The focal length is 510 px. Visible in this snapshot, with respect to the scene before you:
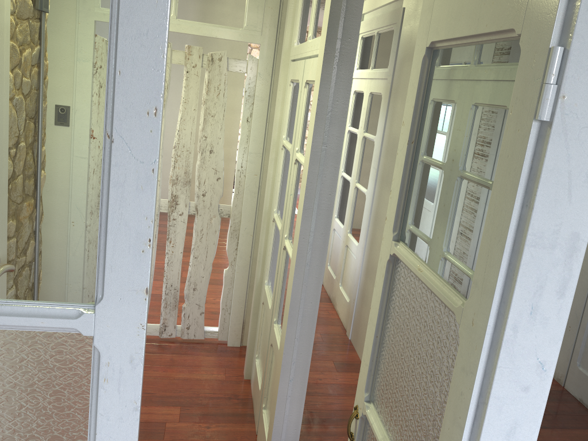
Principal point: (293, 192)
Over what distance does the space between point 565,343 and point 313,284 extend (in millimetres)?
2807

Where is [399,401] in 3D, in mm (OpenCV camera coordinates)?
(233, 464, 1126)

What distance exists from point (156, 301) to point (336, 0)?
3308mm

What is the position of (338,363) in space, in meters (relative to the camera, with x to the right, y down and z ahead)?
(0.33, 1.26, 3.74)

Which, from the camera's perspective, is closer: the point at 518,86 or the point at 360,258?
the point at 518,86

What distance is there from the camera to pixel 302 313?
2028mm

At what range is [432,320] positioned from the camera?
101 cm

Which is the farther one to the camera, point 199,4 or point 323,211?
point 199,4

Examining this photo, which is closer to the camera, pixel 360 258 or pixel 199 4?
pixel 360 258

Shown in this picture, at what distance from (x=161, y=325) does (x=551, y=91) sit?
137 inches

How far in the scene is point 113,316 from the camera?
68 cm

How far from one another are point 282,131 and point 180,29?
98 centimetres

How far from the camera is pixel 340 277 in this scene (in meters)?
4.59

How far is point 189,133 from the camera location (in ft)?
11.3

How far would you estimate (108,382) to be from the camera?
0.70m

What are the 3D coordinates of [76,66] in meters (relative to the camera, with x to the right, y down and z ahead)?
(-0.27, -0.15, 0.62)

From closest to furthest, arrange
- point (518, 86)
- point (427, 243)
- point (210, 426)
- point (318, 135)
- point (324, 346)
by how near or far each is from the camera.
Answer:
point (518, 86), point (427, 243), point (318, 135), point (210, 426), point (324, 346)

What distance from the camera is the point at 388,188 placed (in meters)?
3.59

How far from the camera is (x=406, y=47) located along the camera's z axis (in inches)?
138

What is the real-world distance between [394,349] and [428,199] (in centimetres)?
37

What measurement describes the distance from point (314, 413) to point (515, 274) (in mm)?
2687

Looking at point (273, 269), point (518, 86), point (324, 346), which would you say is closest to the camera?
point (518, 86)

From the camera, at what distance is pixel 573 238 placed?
75 cm
